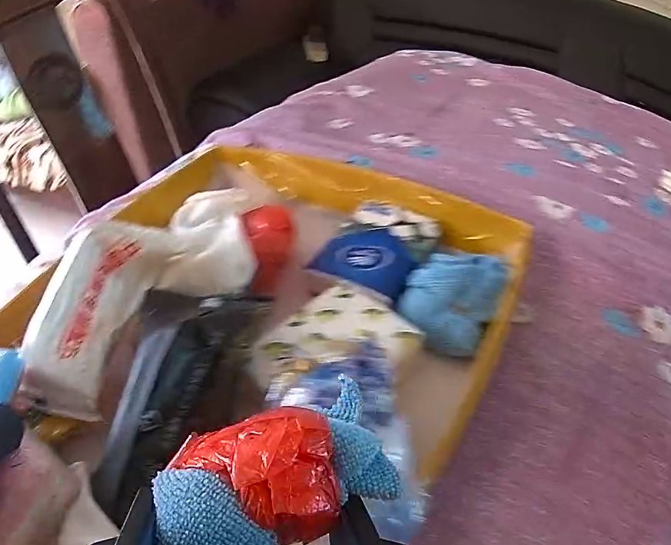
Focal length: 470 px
What's the camera's distance to the tray at (490, 344) (inches)? Roughly is fine. 7
How far away from the viewer does the spot at (271, 308) sit (inches)? Roughly is fine. 10
Which is nearer to us in this shot, the spot at (594, 289) or the spot at (320, 524)? spot at (320, 524)
The spot at (513, 483) or the spot at (28, 502): which one is farther away from the camera? spot at (513, 483)
From where the camera sits, does the spot at (97, 204) lie nearer than the spot at (568, 233)? Reply YES or NO. NO
Roughly how far is the spot at (28, 502) from the tray at (490, 344) in the actual scene (inches)? Roughly is fine. 8
